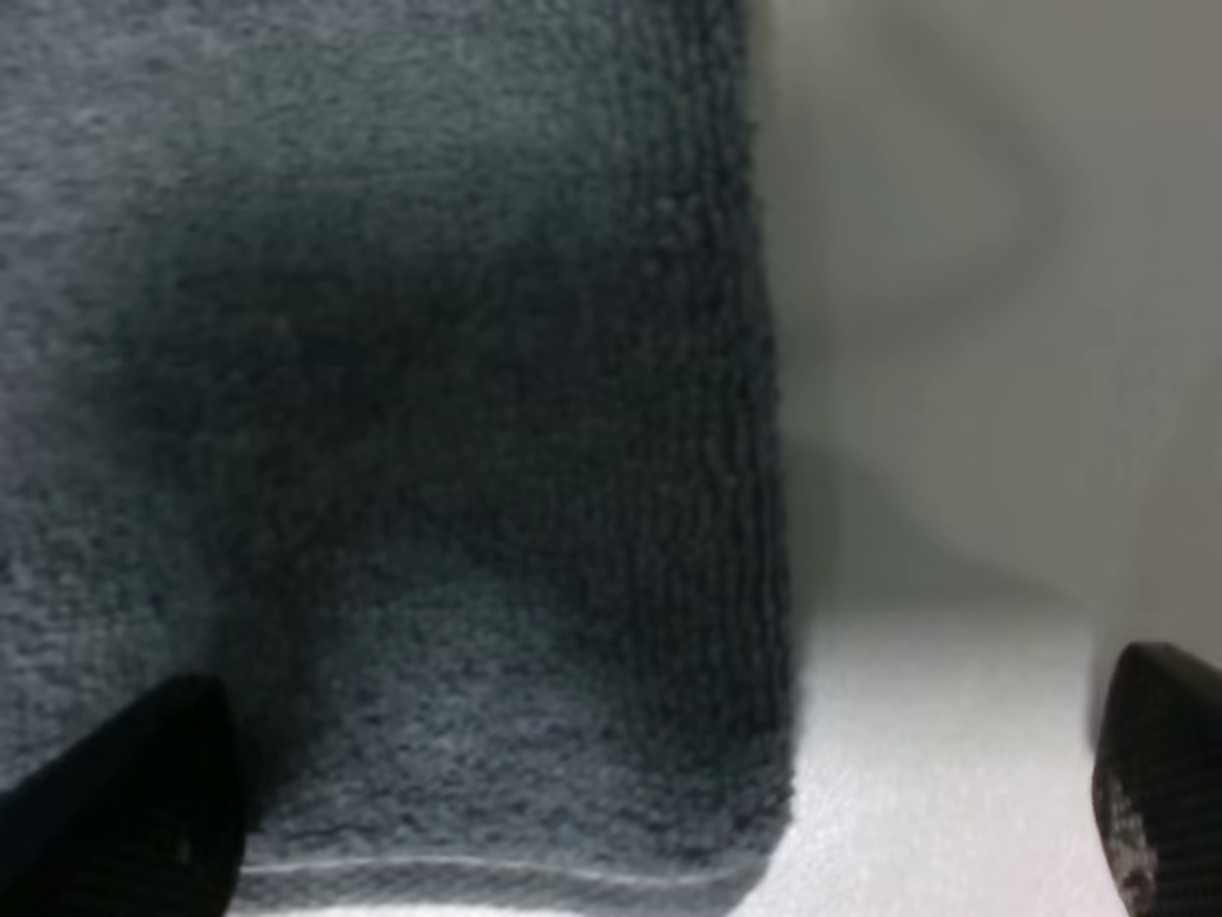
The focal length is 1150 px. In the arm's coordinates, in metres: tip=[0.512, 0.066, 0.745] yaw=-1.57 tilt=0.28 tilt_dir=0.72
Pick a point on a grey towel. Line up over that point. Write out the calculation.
Grey towel: pixel (388, 434)
Where the gripper would land: (652, 746)
Error right in the picture ≈ -0.025 m
Error up in the picture ≈ 0.035 m
Picture right, in the arm's axes = (cos(yaw), sin(yaw)) = (cos(-1.57), sin(-1.57)) = (0.001, -1.000)
Picture up, in the arm's axes = (-sin(yaw), cos(yaw)) = (1.000, 0.001)
Move = error right × picture right + error up × picture up = -0.025 × (0.001, -1.000) + 0.035 × (1.000, 0.001) = (0.035, 0.025) m
New position = tip + move = (0.512, 0.066) + (0.035, 0.025) = (0.547, 0.091) m
Distance to move = √(0.035² + 0.025²) = 0.043 m
Already lined up (within 0.02 m)? 0.043 ≥ 0.02, so no
